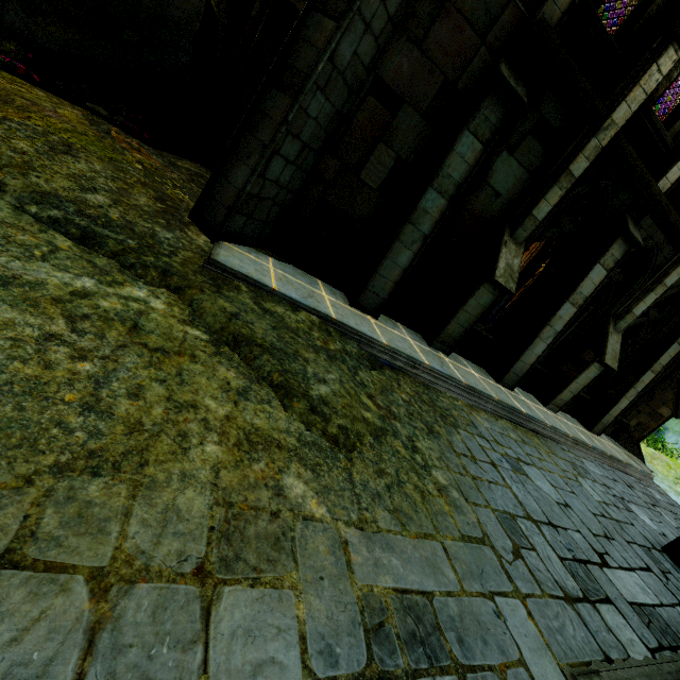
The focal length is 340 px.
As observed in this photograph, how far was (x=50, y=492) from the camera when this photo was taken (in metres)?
1.77

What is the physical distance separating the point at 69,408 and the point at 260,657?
72.0 inches

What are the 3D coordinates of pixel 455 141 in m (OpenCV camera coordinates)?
(2.01, -3.46, 5.94)

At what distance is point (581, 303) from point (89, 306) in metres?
10.0

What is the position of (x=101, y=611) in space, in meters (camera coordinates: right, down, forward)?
(-1.07, 1.22, 1.53)

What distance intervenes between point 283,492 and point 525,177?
7623mm

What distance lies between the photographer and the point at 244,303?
458cm

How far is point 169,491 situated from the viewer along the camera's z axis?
7.01 ft

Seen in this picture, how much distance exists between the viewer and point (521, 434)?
760cm

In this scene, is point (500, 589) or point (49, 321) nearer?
point (49, 321)

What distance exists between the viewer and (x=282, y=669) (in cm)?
173

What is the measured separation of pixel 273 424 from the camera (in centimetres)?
317

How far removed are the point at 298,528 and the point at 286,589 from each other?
41 centimetres

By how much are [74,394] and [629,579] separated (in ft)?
23.4

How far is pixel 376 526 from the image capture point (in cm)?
289

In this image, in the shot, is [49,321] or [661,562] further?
[661,562]

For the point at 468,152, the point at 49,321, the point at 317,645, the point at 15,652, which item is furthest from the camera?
the point at 468,152

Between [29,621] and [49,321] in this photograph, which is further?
[49,321]

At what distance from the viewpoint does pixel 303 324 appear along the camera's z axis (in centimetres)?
510

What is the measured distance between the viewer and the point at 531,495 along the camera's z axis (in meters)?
5.24

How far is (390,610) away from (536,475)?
488 centimetres

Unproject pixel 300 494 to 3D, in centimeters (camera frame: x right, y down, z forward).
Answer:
(-32, 123, 270)

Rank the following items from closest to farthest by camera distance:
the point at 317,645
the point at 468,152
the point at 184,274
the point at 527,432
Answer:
the point at 317,645 < the point at 184,274 < the point at 468,152 < the point at 527,432
